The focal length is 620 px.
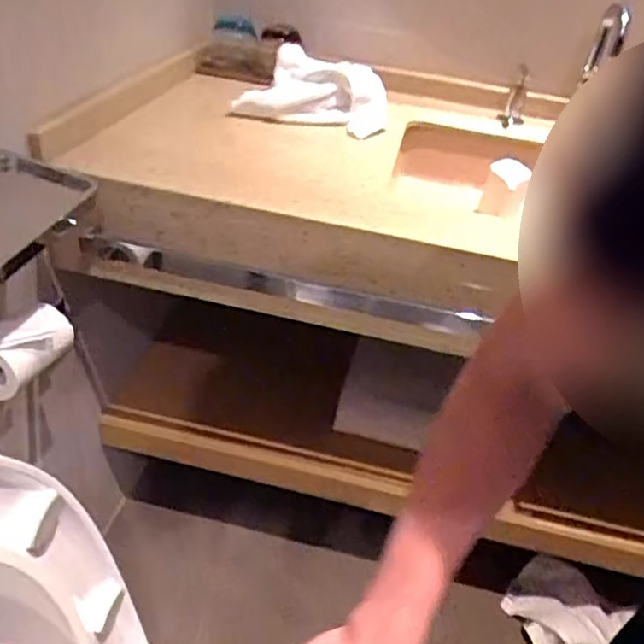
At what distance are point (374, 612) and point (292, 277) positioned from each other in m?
0.416

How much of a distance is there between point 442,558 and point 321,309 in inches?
15.42

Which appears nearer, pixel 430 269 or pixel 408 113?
pixel 430 269

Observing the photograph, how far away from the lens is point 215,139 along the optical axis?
898 millimetres

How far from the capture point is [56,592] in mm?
472

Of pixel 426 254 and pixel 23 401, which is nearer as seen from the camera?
pixel 426 254

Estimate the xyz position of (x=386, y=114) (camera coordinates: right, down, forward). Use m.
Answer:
(0.105, -0.338, 1.007)

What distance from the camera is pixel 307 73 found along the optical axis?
995 mm

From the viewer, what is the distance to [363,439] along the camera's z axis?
44.44 inches

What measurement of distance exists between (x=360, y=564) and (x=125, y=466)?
529 millimetres

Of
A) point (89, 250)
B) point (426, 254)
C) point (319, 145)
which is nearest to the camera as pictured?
point (426, 254)

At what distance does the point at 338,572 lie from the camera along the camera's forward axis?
1.248 m

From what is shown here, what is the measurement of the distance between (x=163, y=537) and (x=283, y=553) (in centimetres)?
25.1

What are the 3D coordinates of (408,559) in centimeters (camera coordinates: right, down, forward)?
(6.3, 17.3, 44.8)

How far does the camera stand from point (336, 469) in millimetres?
1089

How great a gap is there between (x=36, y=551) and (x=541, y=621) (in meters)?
1.081

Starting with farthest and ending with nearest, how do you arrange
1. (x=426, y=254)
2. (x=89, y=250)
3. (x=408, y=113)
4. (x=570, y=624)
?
1. (x=570, y=624)
2. (x=408, y=113)
3. (x=89, y=250)
4. (x=426, y=254)

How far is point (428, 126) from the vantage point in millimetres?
1048

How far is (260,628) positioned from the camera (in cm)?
116.4

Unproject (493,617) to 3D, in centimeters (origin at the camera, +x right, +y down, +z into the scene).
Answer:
(35.1, 60.6, 126.2)

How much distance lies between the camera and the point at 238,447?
109.9 centimetres

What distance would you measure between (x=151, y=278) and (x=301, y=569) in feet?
2.385

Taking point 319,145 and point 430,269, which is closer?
point 430,269
